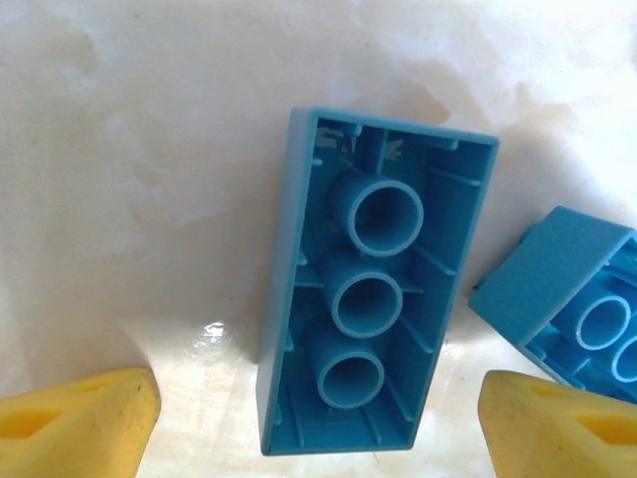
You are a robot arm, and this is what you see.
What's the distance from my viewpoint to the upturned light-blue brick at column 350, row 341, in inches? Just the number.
3.2

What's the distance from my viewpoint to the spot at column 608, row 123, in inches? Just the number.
3.7

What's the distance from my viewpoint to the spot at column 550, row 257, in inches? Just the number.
3.4

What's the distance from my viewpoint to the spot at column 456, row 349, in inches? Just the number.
4.3

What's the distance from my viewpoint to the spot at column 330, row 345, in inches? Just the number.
3.2

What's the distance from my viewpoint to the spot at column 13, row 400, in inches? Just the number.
2.8

